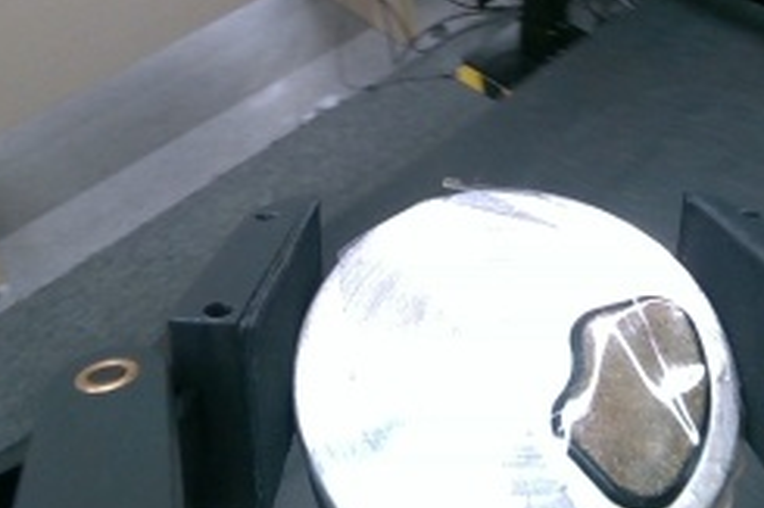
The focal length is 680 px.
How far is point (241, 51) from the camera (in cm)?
207.6
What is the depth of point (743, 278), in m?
0.086
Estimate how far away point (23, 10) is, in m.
1.337
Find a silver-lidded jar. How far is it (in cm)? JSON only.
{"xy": [519, 391], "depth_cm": 7.7}
